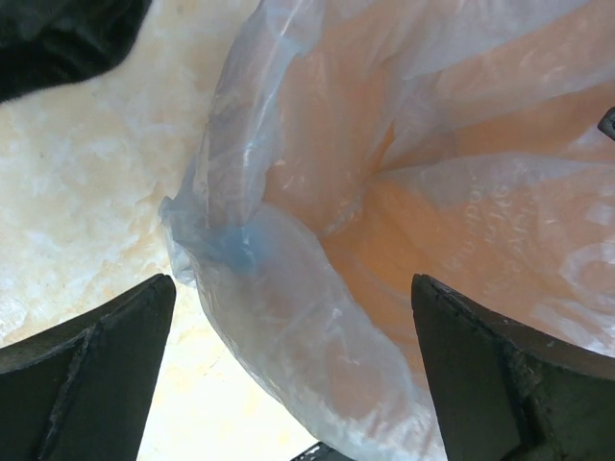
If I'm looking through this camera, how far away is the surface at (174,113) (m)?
0.351
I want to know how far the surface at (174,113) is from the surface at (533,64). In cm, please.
26.7
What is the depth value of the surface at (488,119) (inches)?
10.9
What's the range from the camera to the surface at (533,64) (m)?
0.228
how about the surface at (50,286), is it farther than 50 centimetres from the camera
no
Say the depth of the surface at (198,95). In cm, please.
35.6
